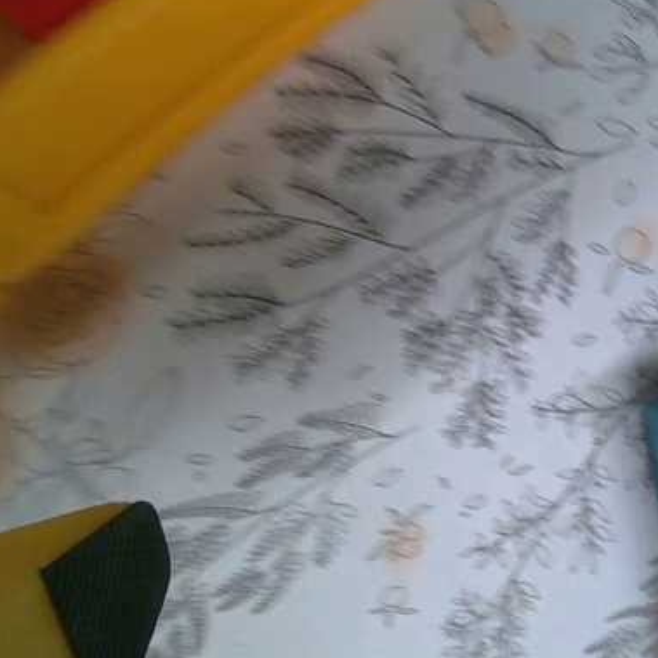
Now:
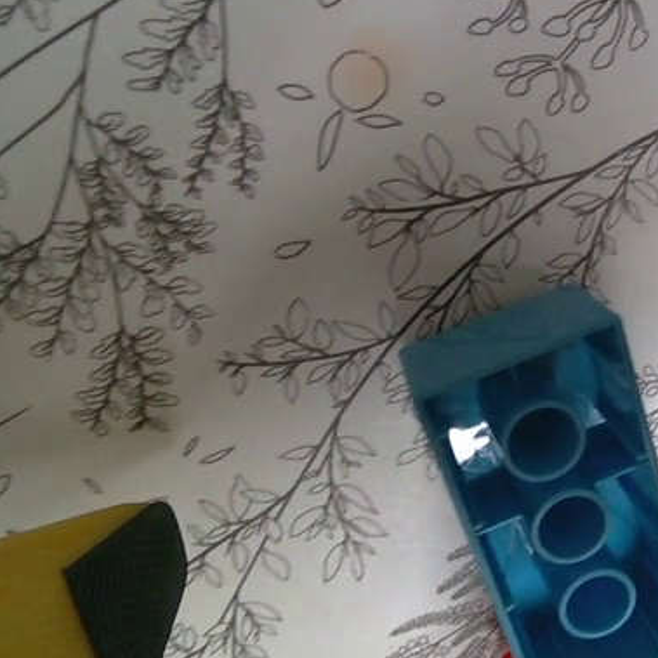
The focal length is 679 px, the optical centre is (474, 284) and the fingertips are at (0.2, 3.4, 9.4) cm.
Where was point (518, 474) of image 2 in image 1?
out of view
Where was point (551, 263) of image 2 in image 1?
out of view
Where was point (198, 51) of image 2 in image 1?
[554, 223]
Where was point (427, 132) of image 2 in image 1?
out of view
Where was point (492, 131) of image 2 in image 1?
out of view
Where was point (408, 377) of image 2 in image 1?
[645, 425]
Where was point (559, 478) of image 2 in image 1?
out of view
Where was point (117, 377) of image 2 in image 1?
[473, 411]
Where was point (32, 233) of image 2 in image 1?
[446, 316]
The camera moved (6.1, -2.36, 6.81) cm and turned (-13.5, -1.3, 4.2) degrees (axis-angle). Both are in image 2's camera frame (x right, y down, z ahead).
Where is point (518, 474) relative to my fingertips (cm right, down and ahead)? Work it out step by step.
Same point in image 1: out of view, so can't triangulate
Estimated depth ≈ 9.9 cm
Right of the camera = (x − centre x) × depth ÷ focal length = (518 − 474) × 9.9 ÷ 679 = 0.6 cm
Down from the camera = (y − centre y) × depth ÷ focal length = (474 − 284) × 9.9 ÷ 679 = 2.8 cm
Offset = (right, down, depth) − fingertips = (0.6, 2.8, 9.9) − (0.2, 3.4, 9.4) = (0.4, -0.6, 0.5) cm
Between the fingers? maybe
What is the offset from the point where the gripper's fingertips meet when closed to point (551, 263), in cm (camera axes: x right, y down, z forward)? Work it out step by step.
Same point in image 1: out of view, so can't triangulate
Estimated depth ≈ 11.6 cm
Right of the camera = (x − centre x) × depth ÷ focal length = (551 − 474) × 11.6 ÷ 679 = 1.3 cm
Down from the camera = (y − centre y) × depth ÷ focal length = (263 − 284) × 11.6 ÷ 679 = -0.4 cm
Offset = (right, down, depth) − fingertips = (1.3, -0.4, 11.6) − (0.2, 3.4, 9.4) = (1.1, -3.8, 2.2) cm
Between the fingers? no
